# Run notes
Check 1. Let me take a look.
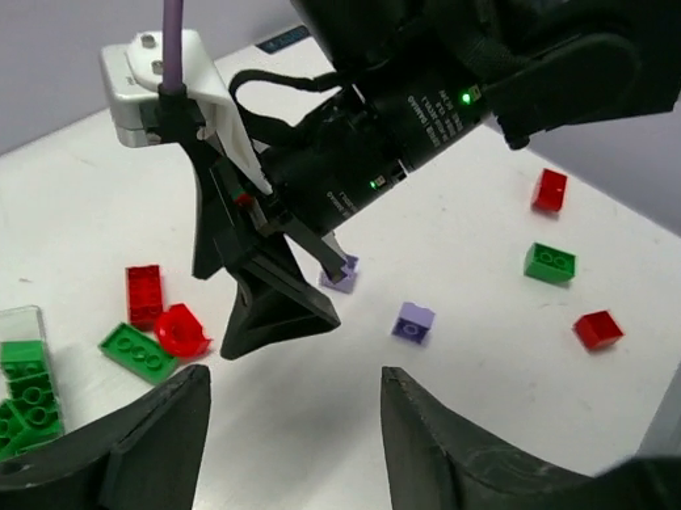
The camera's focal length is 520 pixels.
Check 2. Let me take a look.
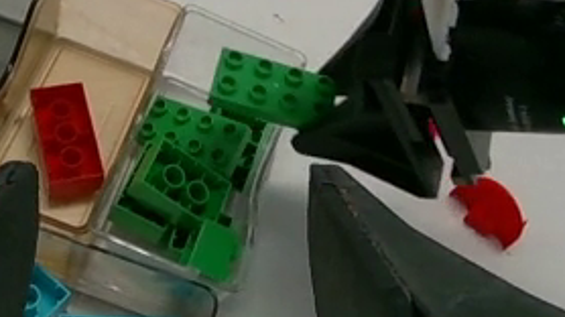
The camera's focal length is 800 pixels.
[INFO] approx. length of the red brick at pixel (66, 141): 0.072 m
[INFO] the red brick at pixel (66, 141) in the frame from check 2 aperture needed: 0.035 m
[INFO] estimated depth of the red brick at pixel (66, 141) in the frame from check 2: 0.464 m
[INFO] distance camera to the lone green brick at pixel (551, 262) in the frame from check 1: 0.560 m
